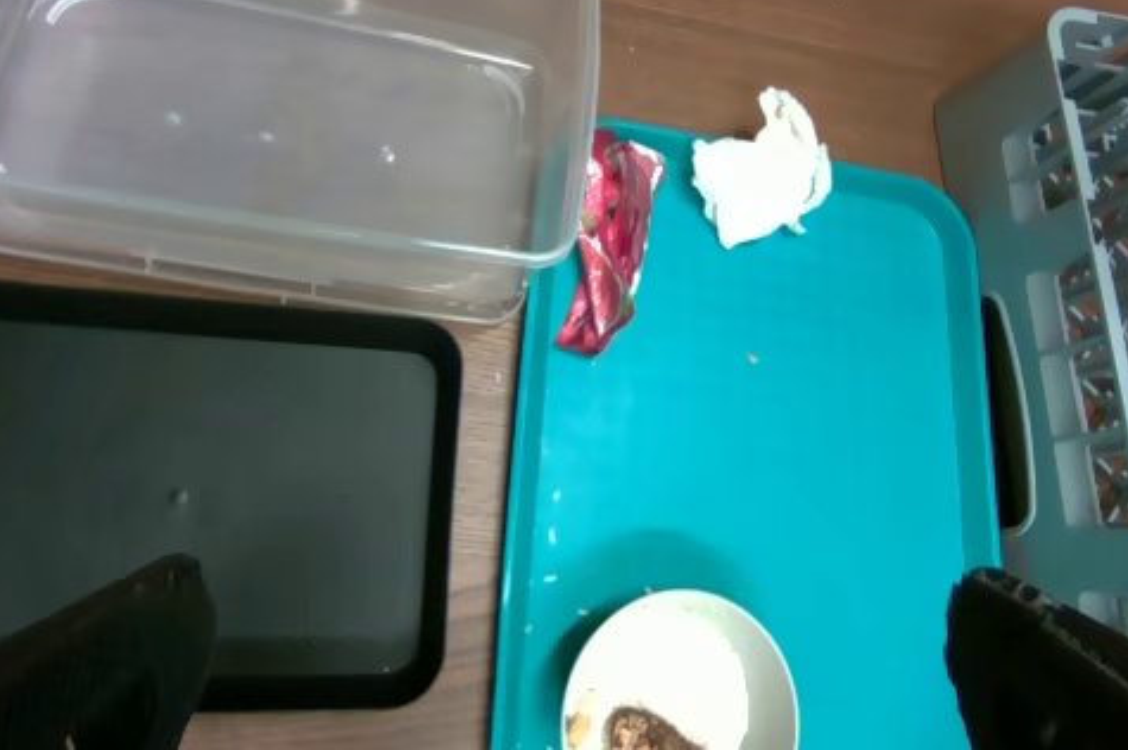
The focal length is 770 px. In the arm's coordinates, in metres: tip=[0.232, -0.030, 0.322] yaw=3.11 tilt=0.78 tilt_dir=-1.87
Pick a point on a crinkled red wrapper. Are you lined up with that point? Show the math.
Crinkled red wrapper: pixel (611, 240)
Going straight down, the gripper lands at: (418, 564)
Offset right in the picture: about 0.099 m
Offset up in the picture: about 0.185 m
Picture right, in the arm's axes = (cos(yaw), sin(yaw)) = (cos(3.11), sin(3.11)) = (-1.000, 0.032)
Picture up, in the arm's axes = (-sin(yaw), cos(yaw)) = (-0.032, -1.000)
Move = offset right * picture right + offset up * picture up = 0.099 * (-1.000, 0.032) + 0.185 * (-0.032, -1.000) = (-0.105, -0.182) m
New position = tip + move = (0.232, -0.030) + (-0.105, -0.182) = (0.127, -0.212) m
Length of the move = sqrt((-0.105)^2 + (-0.182)^2) = 0.210 m
Lined up (within 0.02 m)? 0.210 >= 0.02, so no
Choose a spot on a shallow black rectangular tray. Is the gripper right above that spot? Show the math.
Shallow black rectangular tray: pixel (157, 492)
Going straight down, the gripper lands at: (418, 564)
Offset right in the picture: about -0.129 m
Offset up in the picture: about 0.034 m
Picture right, in the arm's axes = (cos(yaw), sin(yaw)) = (cos(3.11), sin(3.11)) = (-1.000, 0.032)
Picture up, in the arm's axes = (-sin(yaw), cos(yaw)) = (-0.032, -1.000)
Move = offset right * picture right + offset up * picture up = -0.129 * (-1.000, 0.032) + 0.034 * (-0.032, -1.000) = (0.128, -0.038) m
New position = tip + move = (0.232, -0.030) + (0.128, -0.038) = (0.360, -0.068) m
Length of the move = sqrt(0.128^2 + (-0.038)^2) = 0.134 m
Lined up (within 0.02 m)? 0.134 >= 0.02, so no
